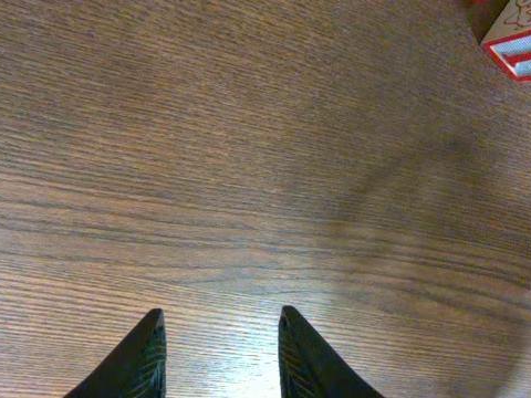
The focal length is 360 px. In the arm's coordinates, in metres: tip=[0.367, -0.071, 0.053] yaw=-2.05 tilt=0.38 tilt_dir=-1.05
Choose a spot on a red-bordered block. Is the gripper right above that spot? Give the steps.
Red-bordered block: at (529, 50)
Spot straight below the gripper: (191, 257)
Gap right in the picture ≈ 0.147 m
Gap up in the picture ≈ 0.092 m
Picture right, in the arm's axes = (cos(yaw), sin(yaw)) = (cos(-2.05), sin(-2.05)) = (-0.461, -0.887)
Picture up, in the arm's axes = (-sin(yaw), cos(yaw)) = (0.887, -0.461)
Move = gap right · picture right + gap up · picture up = 0.147 · (-0.461, -0.887) + 0.092 · (0.887, -0.461) = (0.014, -0.173) m
New position = tip + move = (0.367, -0.071) + (0.014, -0.173) = (0.381, -0.244) m
Length of the move = √(0.014² + (-0.173)²) = 0.174 m
Lined up (within 0.02 m)? 0.174 ≥ 0.02, so no
